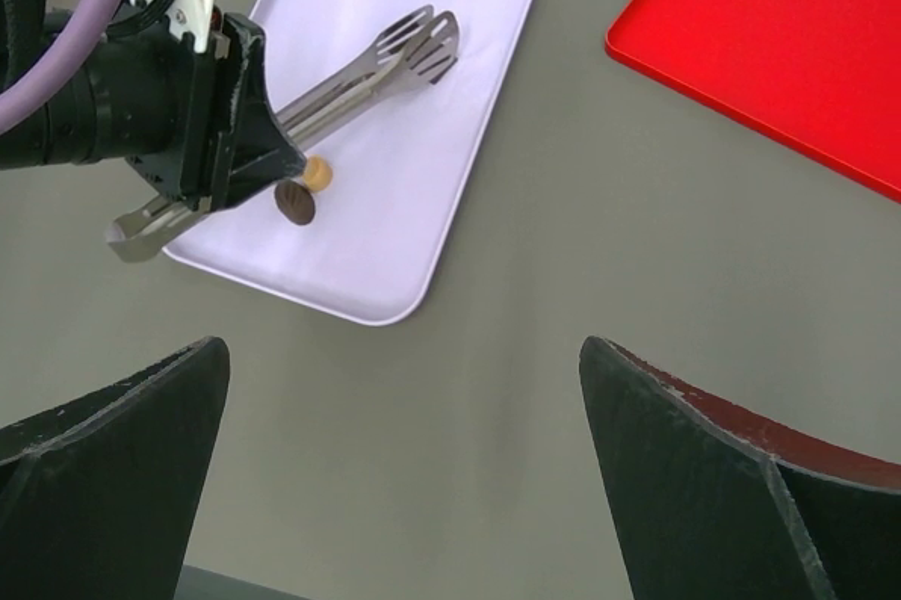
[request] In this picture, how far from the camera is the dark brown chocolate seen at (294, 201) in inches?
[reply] 16.5 inches
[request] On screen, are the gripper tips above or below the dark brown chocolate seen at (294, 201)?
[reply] Below
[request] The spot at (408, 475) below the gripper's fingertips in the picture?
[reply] Yes
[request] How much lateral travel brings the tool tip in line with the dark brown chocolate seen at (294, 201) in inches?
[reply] Left: 3.3 inches
